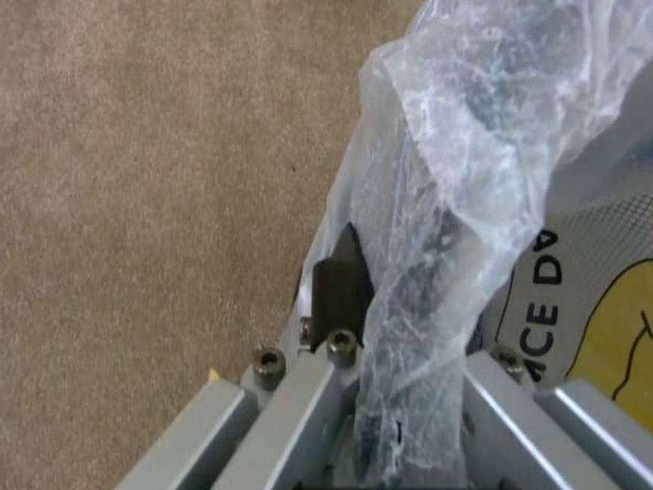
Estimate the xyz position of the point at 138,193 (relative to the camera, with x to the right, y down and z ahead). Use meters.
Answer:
(-0.211, -0.043, 0.404)

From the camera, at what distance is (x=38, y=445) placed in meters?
0.323

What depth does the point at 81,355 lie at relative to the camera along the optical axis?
35.0 centimetres

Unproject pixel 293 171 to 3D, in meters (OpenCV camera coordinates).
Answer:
(-0.042, -0.070, 0.461)

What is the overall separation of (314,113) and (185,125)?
16.6 centimetres

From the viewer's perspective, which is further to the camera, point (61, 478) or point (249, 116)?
point (249, 116)

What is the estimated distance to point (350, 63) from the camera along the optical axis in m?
0.534

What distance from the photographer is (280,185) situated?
451 mm

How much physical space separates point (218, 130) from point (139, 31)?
14.0 cm

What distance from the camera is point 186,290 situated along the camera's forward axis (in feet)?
1.283

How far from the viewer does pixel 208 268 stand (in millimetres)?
403

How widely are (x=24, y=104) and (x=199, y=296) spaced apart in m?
0.252

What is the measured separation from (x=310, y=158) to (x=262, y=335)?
0.600ft

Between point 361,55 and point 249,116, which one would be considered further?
point 361,55

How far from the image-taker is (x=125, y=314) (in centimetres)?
37.0

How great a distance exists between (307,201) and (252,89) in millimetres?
135

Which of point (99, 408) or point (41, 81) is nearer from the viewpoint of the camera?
point (99, 408)

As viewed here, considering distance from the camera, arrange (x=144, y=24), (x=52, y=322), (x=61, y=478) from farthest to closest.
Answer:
(x=144, y=24), (x=52, y=322), (x=61, y=478)

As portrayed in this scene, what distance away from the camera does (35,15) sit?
0.427 m

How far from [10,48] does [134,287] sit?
25.7 centimetres

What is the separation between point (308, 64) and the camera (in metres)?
0.511

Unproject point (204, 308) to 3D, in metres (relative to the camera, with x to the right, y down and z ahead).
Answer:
(-0.133, 0.052, 0.391)

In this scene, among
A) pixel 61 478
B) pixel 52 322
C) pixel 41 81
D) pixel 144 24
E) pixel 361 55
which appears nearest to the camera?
pixel 61 478
